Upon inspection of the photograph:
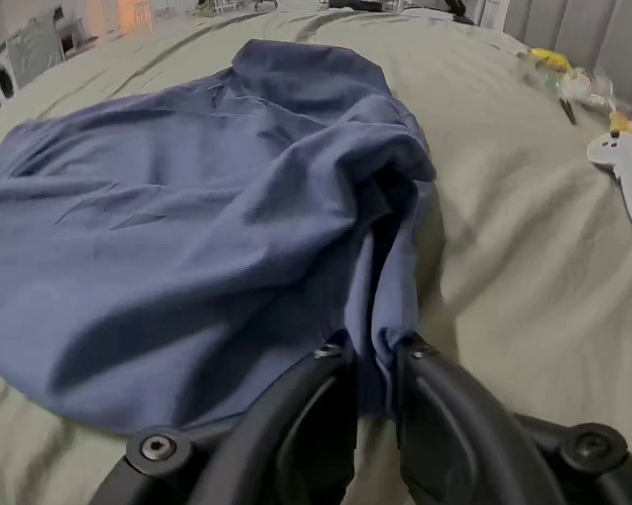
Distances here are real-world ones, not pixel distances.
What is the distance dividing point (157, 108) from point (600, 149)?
47.2 centimetres

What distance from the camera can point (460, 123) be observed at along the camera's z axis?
0.738 feet

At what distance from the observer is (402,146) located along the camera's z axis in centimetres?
13.0

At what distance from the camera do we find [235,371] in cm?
11.4

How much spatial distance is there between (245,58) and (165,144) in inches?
4.33

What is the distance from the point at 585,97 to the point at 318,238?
0.493 metres

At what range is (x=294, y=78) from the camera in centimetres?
21.8

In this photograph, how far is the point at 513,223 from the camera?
0.503 ft

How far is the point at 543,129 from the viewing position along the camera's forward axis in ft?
0.751

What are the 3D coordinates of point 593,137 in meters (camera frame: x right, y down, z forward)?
(0.357, -0.141, 0.225)

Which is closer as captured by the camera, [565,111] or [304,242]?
[304,242]

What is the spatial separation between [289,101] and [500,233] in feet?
0.626

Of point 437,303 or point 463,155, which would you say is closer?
point 437,303

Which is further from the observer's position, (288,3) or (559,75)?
(288,3)

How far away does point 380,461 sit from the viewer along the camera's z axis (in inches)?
3.55

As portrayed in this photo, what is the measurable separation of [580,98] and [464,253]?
0.432 meters

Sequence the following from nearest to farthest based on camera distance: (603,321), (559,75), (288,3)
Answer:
(603,321), (559,75), (288,3)

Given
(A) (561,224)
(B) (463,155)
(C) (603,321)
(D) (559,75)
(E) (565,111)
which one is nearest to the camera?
(C) (603,321)

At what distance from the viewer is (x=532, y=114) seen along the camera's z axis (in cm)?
24.7

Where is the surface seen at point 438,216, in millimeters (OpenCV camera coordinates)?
(73, -21, 160)

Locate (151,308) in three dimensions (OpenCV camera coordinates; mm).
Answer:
(-75, 26, 116)

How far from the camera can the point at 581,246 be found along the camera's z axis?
13.8 cm

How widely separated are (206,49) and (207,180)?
0.409 meters
